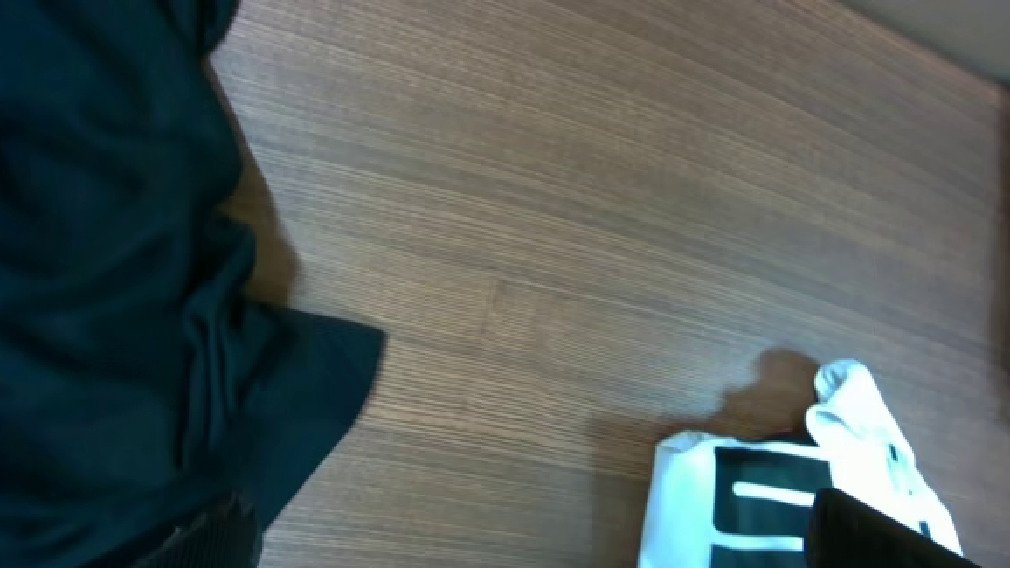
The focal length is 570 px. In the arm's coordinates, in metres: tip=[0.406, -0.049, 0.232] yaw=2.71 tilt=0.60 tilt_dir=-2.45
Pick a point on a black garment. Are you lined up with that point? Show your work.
Black garment: at (98, 299)
Where the gripper would land if lowered vertically: (414, 403)
Gap right in the image ≈ -0.138 m
Gap up in the image ≈ 0.050 m
Image right, in the arm's axes = (cos(yaw), sin(yaw)) = (cos(2.71), sin(2.71)) = (-0.908, 0.418)
Image up, in the arm's axes = (-sin(yaw), cos(yaw)) = (-0.418, -0.908)
Move = gap right * image right + gap up * image up = -0.138 * (-0.908, 0.418) + 0.050 * (-0.418, -0.908) = (0.104, -0.103) m
Target = tip + move = (0.406, -0.049) + (0.104, -0.103) = (0.510, -0.152) m
Length of the move = sqrt(0.104^2 + (-0.103)^2) = 0.146 m
Lined up (within 0.02 m)? 0.146 >= 0.02, so no
